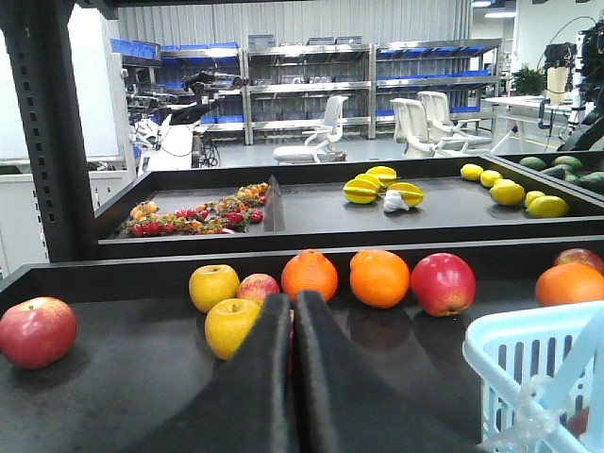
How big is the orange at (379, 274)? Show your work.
Actual span ≈ 9.1 cm
Opposite edges: (379, 249), (379, 308)
Apparent span = 308 − 249 = 59 px
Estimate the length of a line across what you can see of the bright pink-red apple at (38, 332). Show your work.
Actual span ≈ 9.1 cm
Opposite edges: (38, 297), (38, 368)
Apparent span = 368 − 297 = 71 px
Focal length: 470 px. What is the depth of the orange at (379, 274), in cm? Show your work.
Distance = focal length × actual span ÷ apparent span = 470 × 9.1 ÷ 59 = 72.5 cm
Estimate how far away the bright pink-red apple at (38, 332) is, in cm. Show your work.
Distance = focal length × actual span ÷ apparent span = 470 × 9.1 ÷ 71 = 60.2 cm
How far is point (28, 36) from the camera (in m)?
0.73
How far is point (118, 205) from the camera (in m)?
1.19
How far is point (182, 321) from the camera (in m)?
0.73
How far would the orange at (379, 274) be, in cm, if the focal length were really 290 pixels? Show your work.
Distance = focal length × actual span ÷ apparent span = 290 × 9.1 ÷ 59 = 44.7 cm
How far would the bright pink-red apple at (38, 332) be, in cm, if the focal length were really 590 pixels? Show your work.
Distance = focal length × actual span ÷ apparent span = 590 × 9.1 ÷ 71 = 75.6 cm
